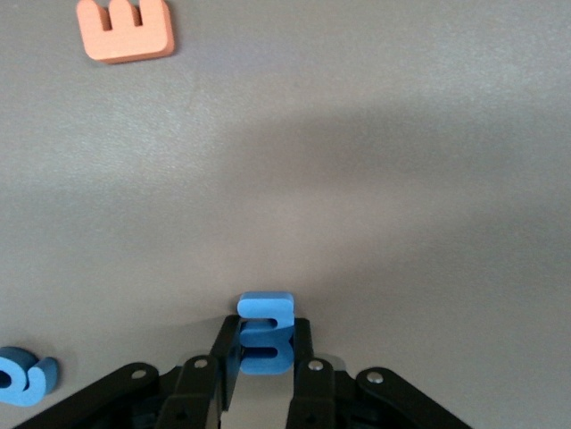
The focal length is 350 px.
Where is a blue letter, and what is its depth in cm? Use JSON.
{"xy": [265, 335], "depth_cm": 14.7}
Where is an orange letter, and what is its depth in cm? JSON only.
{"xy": [126, 29], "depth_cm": 12.5}
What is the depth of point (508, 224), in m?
0.15
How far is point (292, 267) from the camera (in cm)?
15.2
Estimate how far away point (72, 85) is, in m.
0.14
